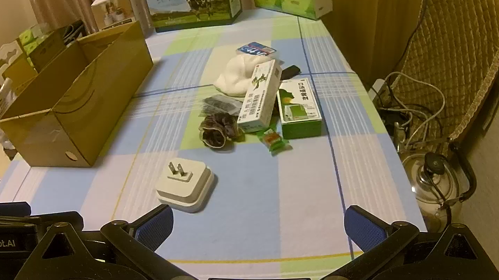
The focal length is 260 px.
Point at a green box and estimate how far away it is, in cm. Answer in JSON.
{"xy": [299, 110], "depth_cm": 37.1}
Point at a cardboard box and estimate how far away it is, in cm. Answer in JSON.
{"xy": [60, 121], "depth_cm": 31.0}
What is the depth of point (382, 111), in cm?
83.0
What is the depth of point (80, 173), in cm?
37.7
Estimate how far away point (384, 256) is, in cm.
6.7
